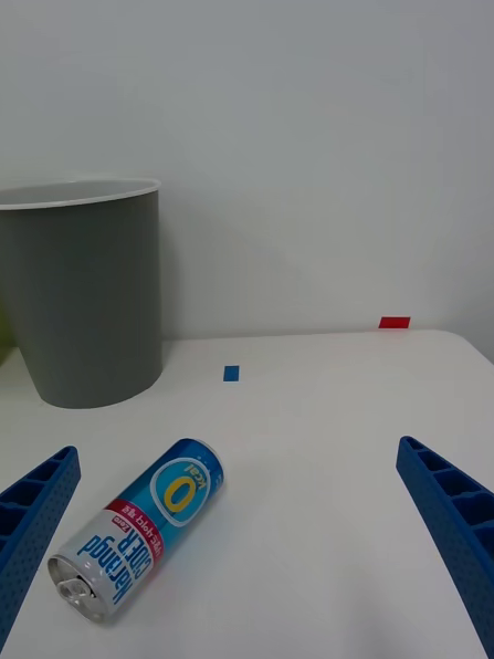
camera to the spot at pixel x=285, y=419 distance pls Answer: 464 mm.
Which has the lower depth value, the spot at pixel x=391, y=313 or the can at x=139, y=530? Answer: The can at x=139, y=530.
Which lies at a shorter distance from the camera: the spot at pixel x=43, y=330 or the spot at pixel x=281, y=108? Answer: The spot at pixel x=43, y=330.
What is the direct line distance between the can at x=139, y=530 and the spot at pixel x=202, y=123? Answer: 457 mm.
